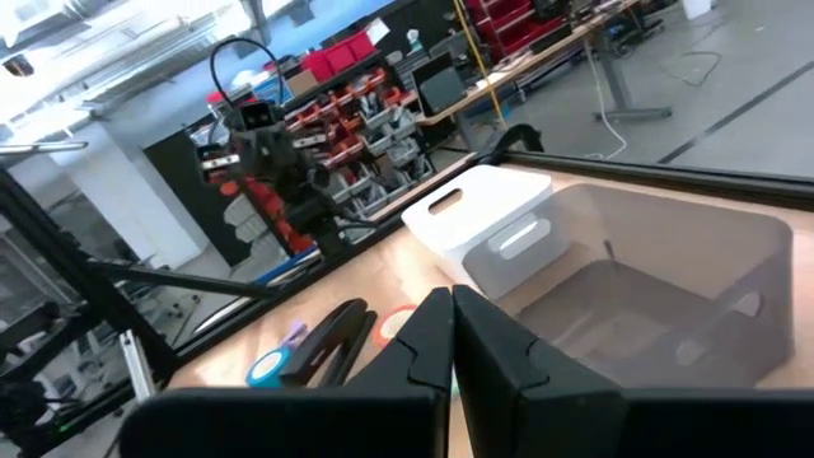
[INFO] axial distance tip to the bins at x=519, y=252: 26 centimetres
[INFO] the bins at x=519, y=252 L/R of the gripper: Right
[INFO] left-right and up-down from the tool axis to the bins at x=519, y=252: 9 centimetres to the right and 10 centimetres down
